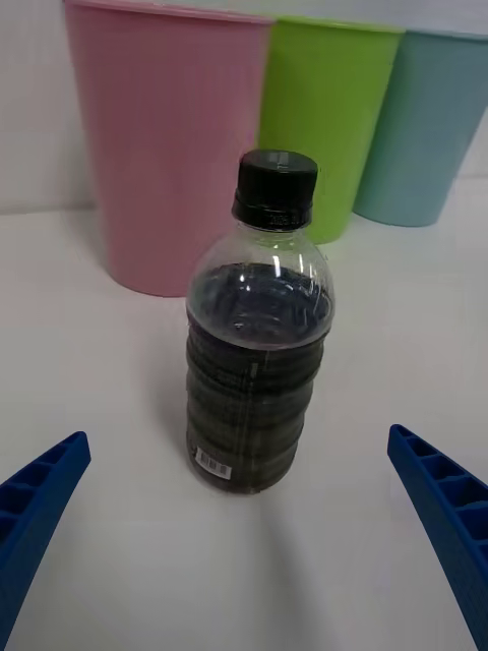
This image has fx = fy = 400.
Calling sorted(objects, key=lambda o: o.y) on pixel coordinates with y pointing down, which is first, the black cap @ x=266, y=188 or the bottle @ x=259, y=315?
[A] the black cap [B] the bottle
[A]
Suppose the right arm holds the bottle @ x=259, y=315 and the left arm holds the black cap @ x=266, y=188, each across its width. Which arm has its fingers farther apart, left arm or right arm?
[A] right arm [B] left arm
[A]
